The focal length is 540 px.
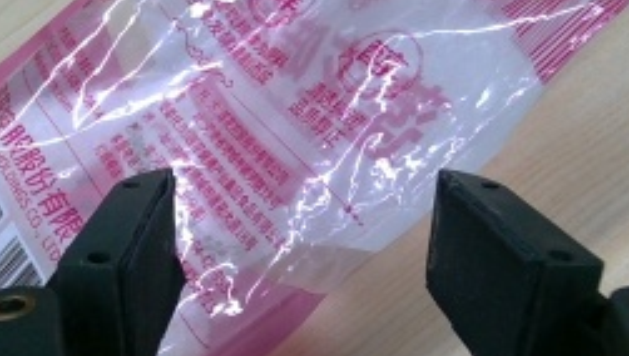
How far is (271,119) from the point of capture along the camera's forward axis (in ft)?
0.44

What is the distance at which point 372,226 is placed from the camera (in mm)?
117

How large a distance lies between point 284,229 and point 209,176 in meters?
0.02

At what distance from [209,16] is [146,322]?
0.10m

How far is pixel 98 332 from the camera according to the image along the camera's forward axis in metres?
0.07

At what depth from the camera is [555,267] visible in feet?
0.23

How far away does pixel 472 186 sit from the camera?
0.299 ft

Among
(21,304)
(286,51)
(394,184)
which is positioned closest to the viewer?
(21,304)

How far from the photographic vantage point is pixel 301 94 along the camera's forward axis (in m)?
0.14

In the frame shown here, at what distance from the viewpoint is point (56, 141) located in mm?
142

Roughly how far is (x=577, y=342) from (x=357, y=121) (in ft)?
0.24

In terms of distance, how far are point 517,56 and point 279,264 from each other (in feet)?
0.23

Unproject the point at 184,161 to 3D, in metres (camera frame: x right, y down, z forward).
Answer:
(-0.032, -0.004, 0.133)

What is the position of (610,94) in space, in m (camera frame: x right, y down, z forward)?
(0.086, -0.024, 0.168)

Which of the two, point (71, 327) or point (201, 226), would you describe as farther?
point (201, 226)

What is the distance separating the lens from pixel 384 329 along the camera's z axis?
142 millimetres

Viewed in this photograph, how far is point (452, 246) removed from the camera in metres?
0.09

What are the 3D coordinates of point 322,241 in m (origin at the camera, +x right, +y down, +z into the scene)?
(0.001, 0.014, 0.118)

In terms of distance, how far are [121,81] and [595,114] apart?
13.5cm

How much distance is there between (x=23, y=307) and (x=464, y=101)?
0.316 ft

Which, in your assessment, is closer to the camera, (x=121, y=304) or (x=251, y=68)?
(x=121, y=304)

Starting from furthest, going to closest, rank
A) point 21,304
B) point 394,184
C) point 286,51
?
point 286,51 > point 394,184 > point 21,304

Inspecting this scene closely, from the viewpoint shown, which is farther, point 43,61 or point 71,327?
point 43,61
